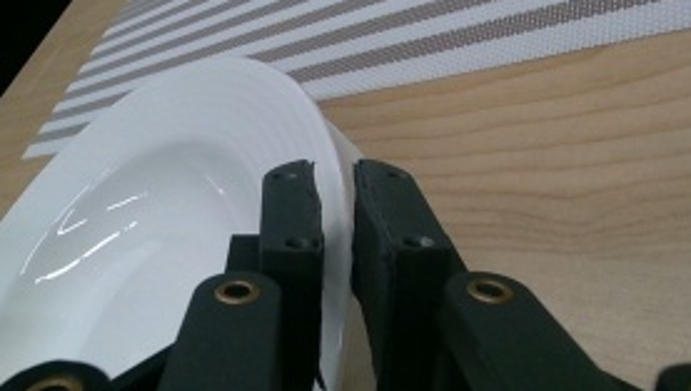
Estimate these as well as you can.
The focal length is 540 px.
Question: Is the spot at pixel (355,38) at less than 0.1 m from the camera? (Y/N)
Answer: N

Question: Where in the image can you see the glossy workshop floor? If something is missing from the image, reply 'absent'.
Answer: absent

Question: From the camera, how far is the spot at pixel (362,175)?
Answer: It's 0.101 m away.

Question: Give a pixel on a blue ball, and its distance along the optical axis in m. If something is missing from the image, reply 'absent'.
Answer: absent

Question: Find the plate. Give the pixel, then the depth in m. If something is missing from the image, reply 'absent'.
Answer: (173,185), 0.200 m

